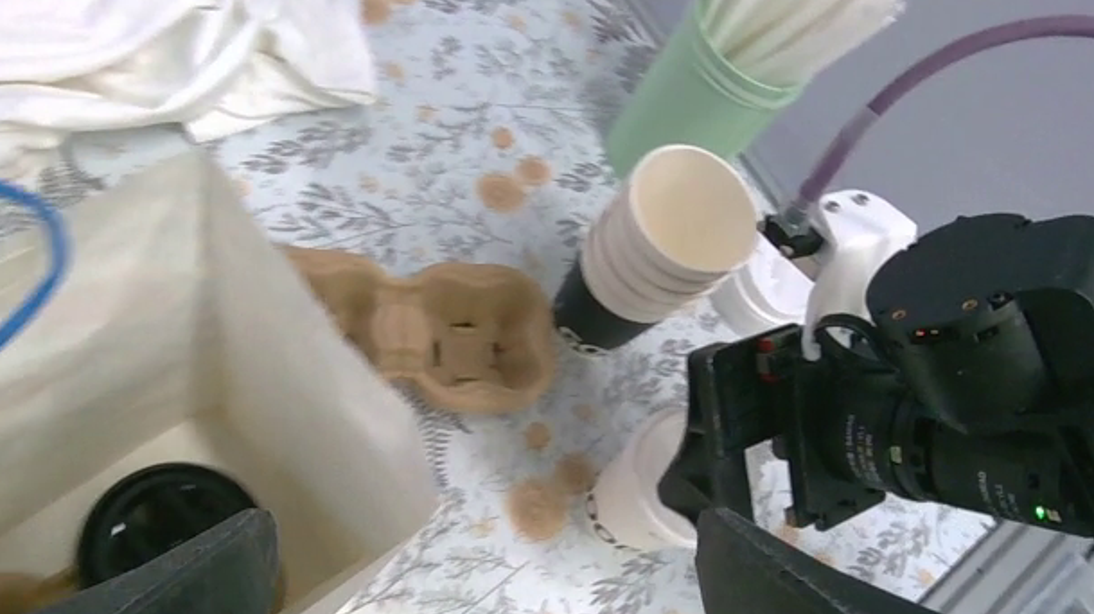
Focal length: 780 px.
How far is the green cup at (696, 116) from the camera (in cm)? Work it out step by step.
True size ≈ 9.7 cm
Opposite edges: (649, 70), (736, 156)
Size in pixels = √((736 − 649)² + (156 − 70)²) = 122 px
Distance from the camera = focal length × true size ÷ size in pixels = 780 × 9.7 ÷ 122 = 62.0 cm
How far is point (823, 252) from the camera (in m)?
0.334
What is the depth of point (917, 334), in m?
0.249
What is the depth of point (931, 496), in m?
0.316
